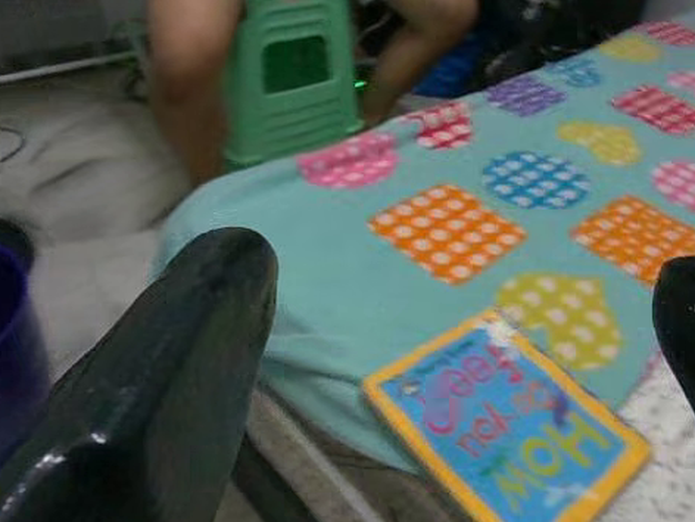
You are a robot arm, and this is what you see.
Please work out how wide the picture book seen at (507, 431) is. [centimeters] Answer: 18.4 cm
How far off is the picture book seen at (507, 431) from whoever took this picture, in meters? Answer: 0.469 m
